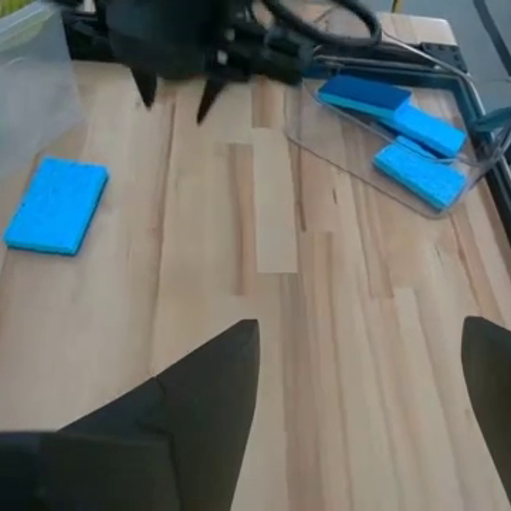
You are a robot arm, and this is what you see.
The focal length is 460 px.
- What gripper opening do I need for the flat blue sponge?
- 7.1 centimetres.
